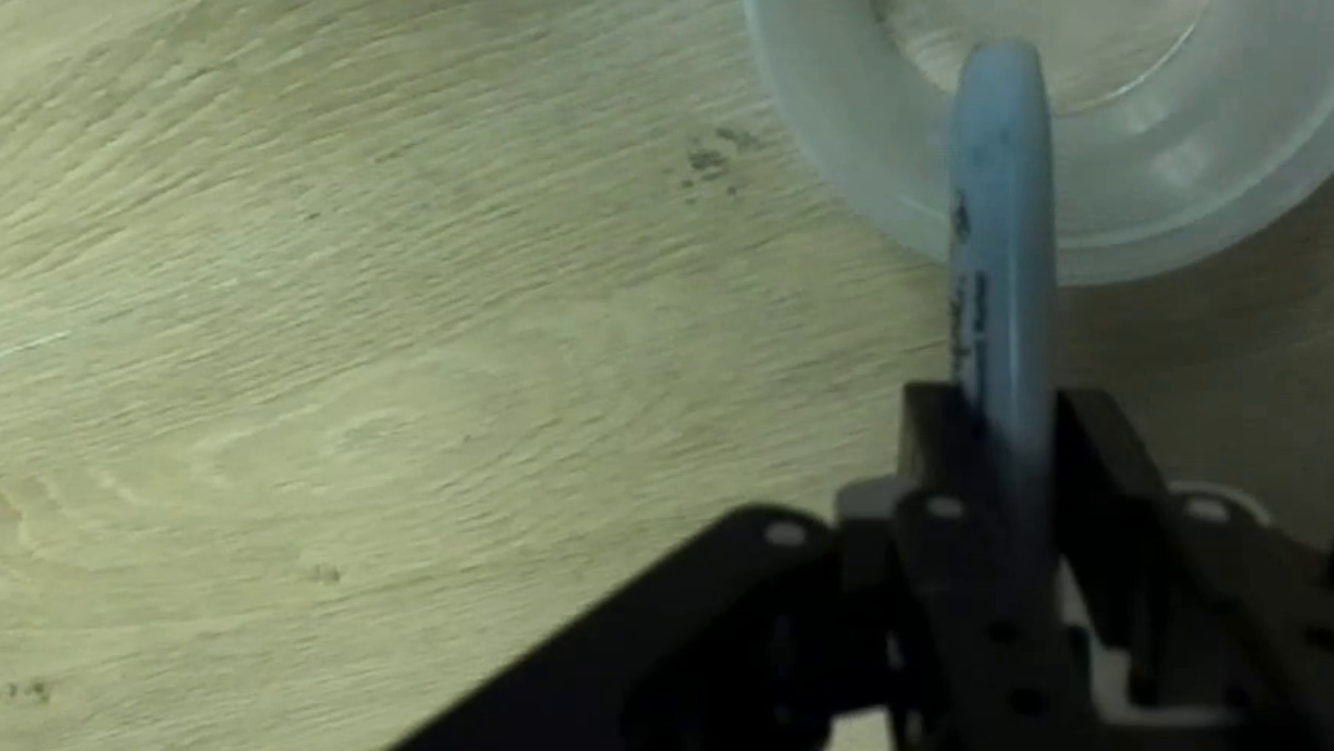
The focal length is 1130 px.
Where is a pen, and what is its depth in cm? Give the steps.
Pixel: (999, 186)
Edges: (1000, 42), (1005, 484)
Size in pixels = √((1005 - 1000)² + (484 - 42)²) = 442 px
Physical size ≈ 6.6 cm
Distance from the camera = focal length · physical size / size in pixels = 1130 · 6.6 / 442 = 16.9 cm
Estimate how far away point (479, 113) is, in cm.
29.4
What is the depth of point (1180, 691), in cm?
11.4
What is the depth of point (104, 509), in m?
0.360
